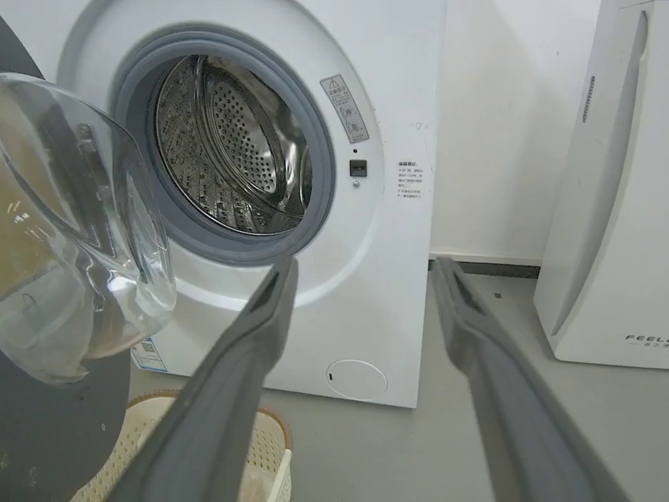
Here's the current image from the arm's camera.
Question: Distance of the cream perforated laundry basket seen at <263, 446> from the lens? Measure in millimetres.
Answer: About 536 mm from the camera.

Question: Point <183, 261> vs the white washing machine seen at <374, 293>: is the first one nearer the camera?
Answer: No.

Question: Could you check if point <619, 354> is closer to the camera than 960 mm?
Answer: Yes.

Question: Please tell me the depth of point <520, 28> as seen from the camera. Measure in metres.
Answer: It's roughly 0.697 m from the lens.

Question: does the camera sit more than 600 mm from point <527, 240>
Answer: Yes.

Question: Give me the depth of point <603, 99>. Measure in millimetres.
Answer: Maybe 522 mm.

